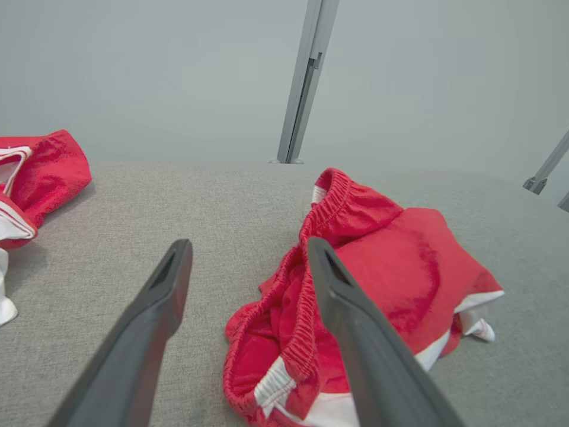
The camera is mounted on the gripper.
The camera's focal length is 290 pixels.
Operator: I need to know which is nearer the camera, point (541,141) or point (133,197).
Robot: Point (133,197) is in front.
Operator: What depth does the camera see point (285,358) at? (in cm)
Robot: I'd estimate 14.5 cm.
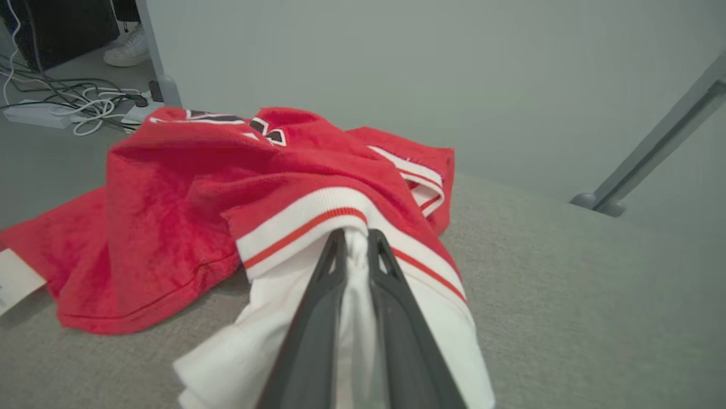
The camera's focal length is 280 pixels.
Operator: I need to know which is nearer the camera, point (641,129) or point (475,244).
Robot: Point (475,244) is in front.
Operator: What depth does the camera see point (265,149) at? (in cm)
Robot: I'd estimate 14.4 cm.
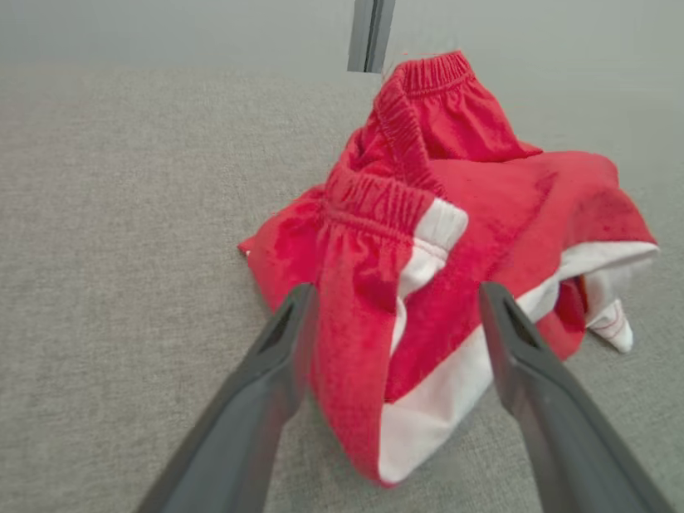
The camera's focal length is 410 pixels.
Operator: I need to know which is nearer the camera, point (144,54) or point (590,37).
Robot: Point (144,54) is in front.
Operator: What depth does the camera see point (291,475) at? (in cm)
Robot: I'd estimate 13.8 cm.
